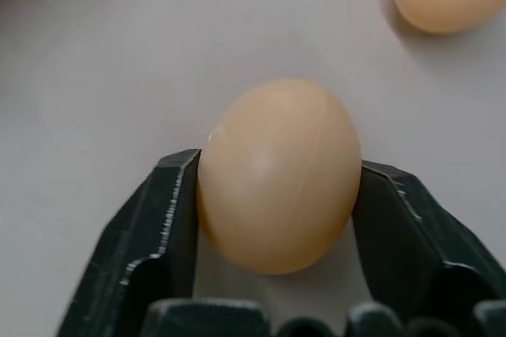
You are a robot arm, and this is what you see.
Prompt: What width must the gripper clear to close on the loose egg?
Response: 37 mm wide.

